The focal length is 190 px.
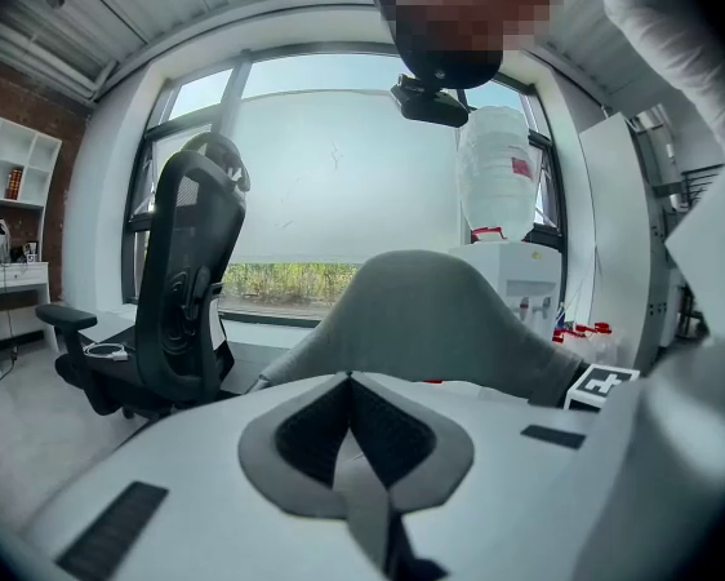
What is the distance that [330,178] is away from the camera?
103.9cm

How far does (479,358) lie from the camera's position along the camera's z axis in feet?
1.153

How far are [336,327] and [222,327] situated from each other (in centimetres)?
54.3

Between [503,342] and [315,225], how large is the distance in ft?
3.421

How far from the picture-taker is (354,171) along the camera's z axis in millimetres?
1039

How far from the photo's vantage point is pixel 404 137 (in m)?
1.020

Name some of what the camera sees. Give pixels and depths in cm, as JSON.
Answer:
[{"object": "grey backrest", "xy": [428, 319], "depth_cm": 37.4}, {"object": "black chair", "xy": [185, 292], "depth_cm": 44.5}]

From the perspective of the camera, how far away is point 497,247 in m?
0.451

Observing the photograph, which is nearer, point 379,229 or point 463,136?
point 463,136

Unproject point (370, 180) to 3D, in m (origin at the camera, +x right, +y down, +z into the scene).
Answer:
(0.058, -0.656, 1.052)

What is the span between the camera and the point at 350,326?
339 mm

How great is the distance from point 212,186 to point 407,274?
0.532 meters

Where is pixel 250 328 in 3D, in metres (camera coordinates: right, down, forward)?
(-0.618, 0.222, 0.979)

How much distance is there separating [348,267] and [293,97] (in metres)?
1.284

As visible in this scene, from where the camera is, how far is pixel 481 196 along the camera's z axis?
534mm

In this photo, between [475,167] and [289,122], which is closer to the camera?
[475,167]

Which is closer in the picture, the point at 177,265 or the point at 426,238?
the point at 177,265

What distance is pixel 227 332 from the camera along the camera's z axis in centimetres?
88.9
